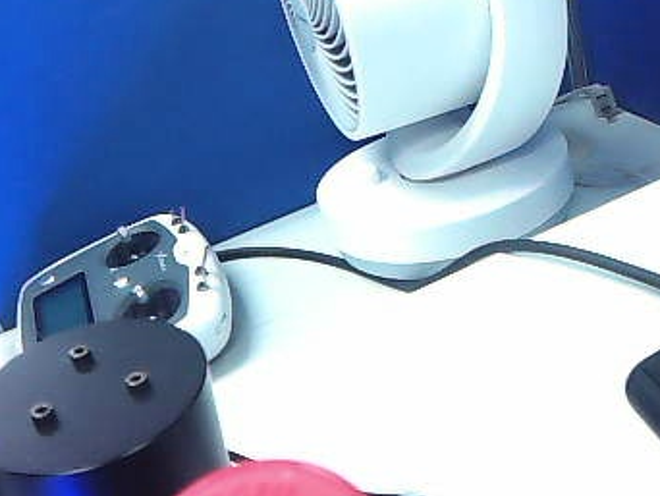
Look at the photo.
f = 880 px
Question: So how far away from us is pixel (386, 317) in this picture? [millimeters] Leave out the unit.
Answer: 539

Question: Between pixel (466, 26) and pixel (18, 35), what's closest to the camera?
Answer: pixel (466, 26)

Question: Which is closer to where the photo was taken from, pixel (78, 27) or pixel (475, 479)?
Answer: pixel (475, 479)

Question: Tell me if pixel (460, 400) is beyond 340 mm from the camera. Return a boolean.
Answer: true

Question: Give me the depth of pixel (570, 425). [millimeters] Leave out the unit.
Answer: 426

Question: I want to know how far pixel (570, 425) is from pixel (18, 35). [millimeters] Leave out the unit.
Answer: 499

